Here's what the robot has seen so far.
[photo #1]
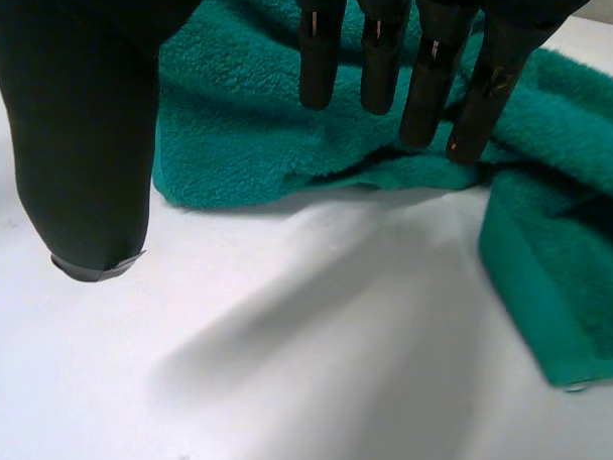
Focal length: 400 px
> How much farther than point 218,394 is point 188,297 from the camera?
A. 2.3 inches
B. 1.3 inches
B
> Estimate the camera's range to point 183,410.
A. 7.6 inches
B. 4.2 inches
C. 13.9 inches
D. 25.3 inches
A
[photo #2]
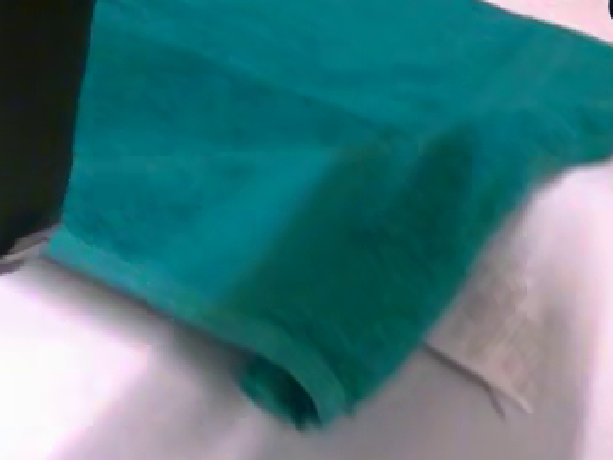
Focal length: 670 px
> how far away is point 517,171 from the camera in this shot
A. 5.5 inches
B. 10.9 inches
B
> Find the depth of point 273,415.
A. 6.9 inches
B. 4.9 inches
A
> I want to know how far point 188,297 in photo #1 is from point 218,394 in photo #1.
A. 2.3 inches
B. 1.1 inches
A
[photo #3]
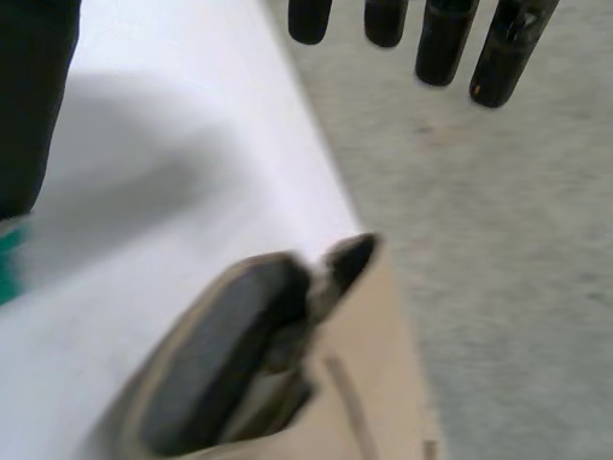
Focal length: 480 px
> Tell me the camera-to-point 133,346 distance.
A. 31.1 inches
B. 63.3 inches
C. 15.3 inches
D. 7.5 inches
D
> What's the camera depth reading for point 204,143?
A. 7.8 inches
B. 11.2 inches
B
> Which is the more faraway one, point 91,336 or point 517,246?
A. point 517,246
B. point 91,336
A
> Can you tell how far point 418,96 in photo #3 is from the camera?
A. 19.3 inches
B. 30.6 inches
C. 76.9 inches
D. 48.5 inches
A
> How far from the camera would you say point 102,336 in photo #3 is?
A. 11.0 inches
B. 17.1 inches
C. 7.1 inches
C
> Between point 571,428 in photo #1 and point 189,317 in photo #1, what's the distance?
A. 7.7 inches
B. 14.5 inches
A
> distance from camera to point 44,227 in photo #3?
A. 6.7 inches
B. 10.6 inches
A
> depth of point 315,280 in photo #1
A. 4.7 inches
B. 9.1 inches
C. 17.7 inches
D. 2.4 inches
B
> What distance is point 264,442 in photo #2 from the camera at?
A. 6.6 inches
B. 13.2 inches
A
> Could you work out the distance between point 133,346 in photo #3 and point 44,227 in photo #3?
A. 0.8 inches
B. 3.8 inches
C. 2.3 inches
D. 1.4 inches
C
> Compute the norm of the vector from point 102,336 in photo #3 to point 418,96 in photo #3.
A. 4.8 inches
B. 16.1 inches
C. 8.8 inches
B
